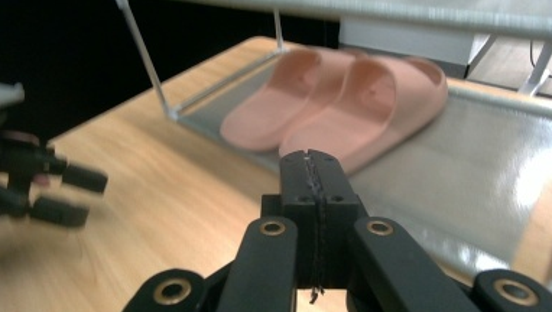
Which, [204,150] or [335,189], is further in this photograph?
[204,150]

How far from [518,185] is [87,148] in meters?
0.533

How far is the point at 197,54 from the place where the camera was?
4.385 ft

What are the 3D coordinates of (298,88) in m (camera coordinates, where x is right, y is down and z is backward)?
(0.031, -0.091, -0.428)

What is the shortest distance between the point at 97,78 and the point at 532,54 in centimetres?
210.7

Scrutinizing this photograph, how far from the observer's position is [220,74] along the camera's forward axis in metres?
0.574

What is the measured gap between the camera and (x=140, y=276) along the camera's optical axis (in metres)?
0.285

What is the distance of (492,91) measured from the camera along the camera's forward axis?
16.07 inches

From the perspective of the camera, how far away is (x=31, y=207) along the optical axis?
0.257 metres

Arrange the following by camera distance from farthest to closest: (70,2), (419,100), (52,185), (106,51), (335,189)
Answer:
(106,51)
(70,2)
(52,185)
(419,100)
(335,189)

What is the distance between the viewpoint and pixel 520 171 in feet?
1.009

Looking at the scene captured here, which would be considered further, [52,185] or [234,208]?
[52,185]

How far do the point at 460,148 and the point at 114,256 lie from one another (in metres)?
0.379

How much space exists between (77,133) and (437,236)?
1.688 feet

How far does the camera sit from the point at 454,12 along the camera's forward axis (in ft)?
0.501

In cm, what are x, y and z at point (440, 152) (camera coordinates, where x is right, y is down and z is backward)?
(18.1, -0.4, -34.3)

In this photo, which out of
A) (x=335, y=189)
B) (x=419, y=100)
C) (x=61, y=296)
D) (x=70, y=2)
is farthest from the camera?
(x=70, y=2)

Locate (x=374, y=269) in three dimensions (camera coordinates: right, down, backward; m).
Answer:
(0.019, 0.022, -0.061)

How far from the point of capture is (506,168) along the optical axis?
31.3 cm

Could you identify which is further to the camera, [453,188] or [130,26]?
[130,26]

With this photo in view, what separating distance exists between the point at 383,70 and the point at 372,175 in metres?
0.133

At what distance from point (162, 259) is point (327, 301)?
15.7 cm

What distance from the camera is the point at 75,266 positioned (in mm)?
304
